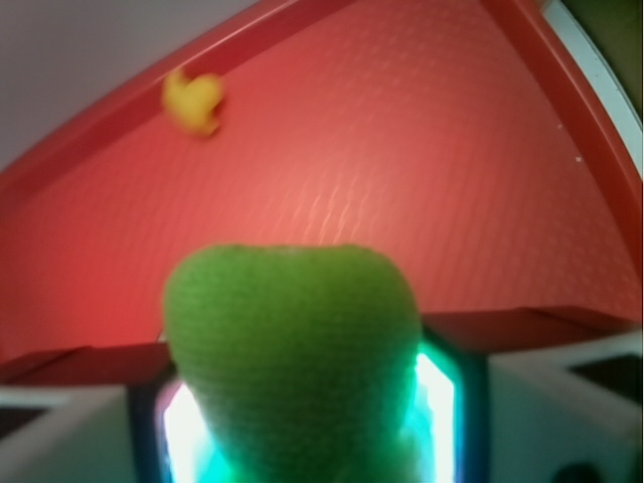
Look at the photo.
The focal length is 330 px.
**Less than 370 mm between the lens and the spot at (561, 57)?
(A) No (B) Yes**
(B) Yes

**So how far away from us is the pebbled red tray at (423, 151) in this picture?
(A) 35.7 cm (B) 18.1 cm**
(B) 18.1 cm

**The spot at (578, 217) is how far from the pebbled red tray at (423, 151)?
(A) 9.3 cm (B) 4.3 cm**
(A) 9.3 cm

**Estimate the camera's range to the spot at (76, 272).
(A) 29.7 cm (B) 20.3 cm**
(B) 20.3 cm

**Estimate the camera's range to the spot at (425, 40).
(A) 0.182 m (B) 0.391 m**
(A) 0.182 m

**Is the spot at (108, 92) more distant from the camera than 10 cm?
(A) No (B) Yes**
(B) Yes

